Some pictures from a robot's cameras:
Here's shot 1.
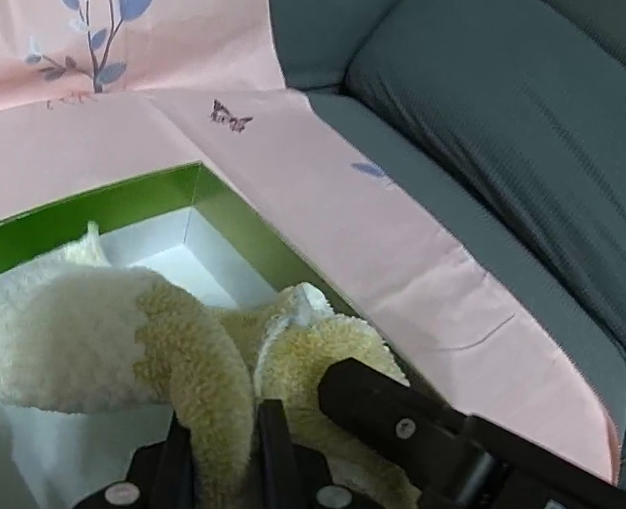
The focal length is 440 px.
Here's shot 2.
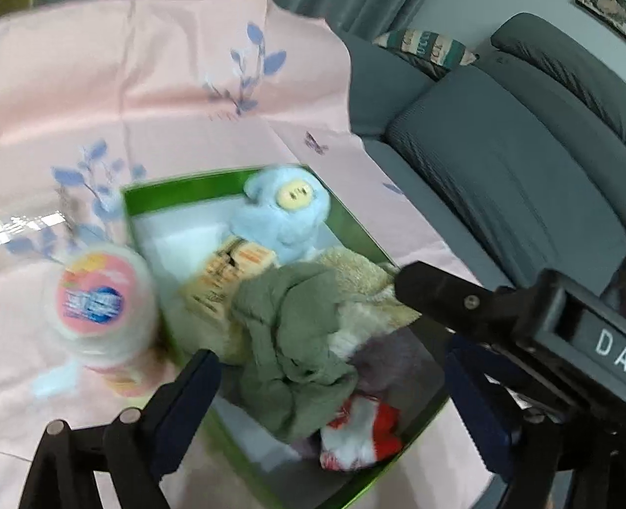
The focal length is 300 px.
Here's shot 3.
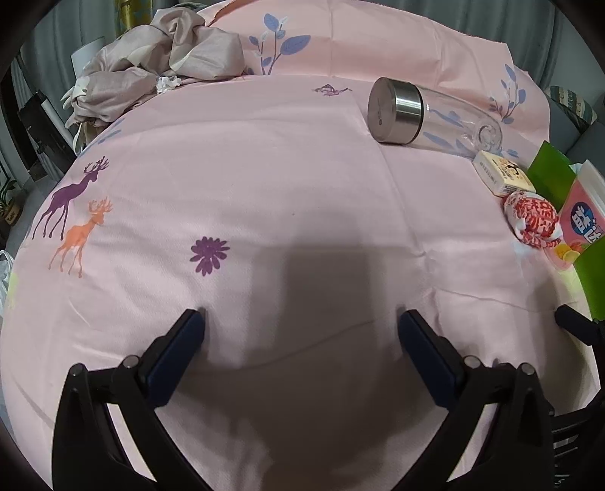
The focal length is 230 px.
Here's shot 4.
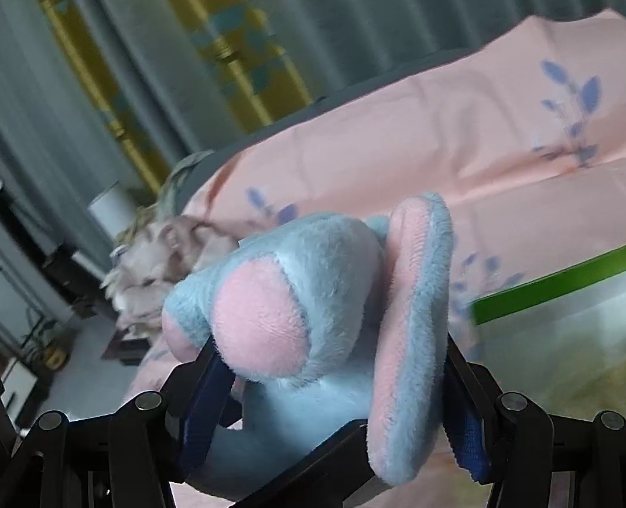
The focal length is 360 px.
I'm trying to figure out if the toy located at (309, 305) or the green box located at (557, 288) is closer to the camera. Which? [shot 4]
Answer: the toy
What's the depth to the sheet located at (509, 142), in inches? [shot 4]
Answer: 19.3 inches
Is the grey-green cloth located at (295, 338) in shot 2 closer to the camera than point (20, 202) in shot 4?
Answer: yes
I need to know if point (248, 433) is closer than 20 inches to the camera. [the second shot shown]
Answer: yes
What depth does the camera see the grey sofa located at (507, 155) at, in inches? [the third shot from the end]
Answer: 22.3 inches
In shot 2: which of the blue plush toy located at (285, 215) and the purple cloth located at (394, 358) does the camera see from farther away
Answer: the blue plush toy
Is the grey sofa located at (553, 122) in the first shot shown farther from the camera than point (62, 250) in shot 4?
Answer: no
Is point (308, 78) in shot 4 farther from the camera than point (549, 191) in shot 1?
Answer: yes
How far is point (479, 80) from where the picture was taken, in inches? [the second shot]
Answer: 24.9 inches
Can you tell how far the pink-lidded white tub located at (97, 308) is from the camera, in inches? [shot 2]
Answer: 4.6 inches
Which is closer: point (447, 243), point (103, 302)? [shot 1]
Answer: point (103, 302)
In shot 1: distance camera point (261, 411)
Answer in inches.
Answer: 3.9 inches
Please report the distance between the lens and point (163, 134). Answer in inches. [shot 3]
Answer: 7.5 inches
